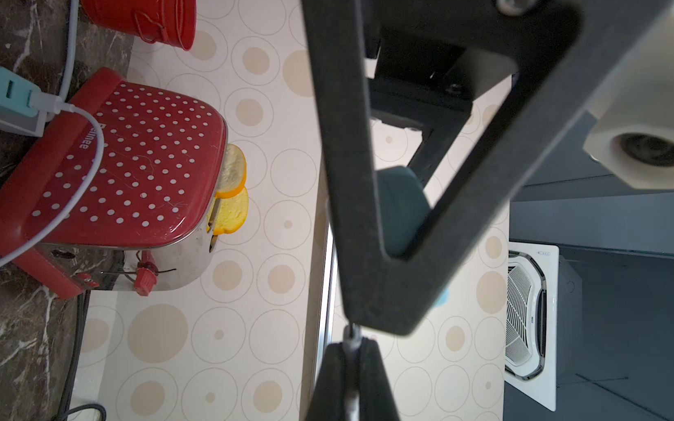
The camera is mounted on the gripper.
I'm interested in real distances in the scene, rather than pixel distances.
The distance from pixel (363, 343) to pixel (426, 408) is 74.7 centimeters.
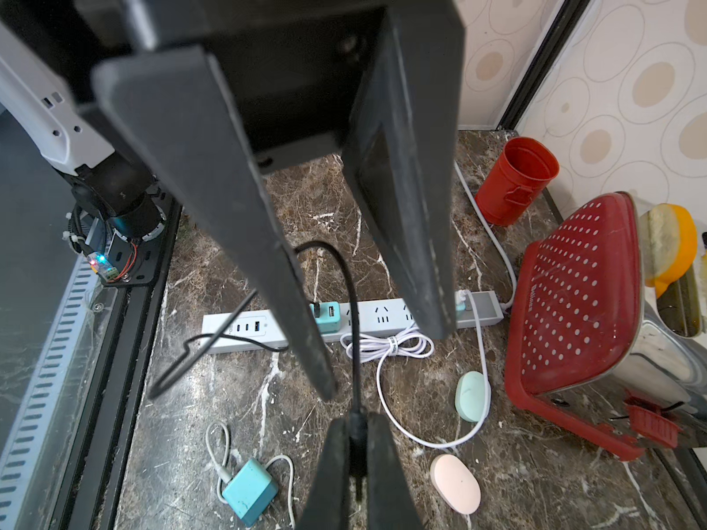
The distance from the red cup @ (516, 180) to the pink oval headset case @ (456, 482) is 41.6 centimeters.
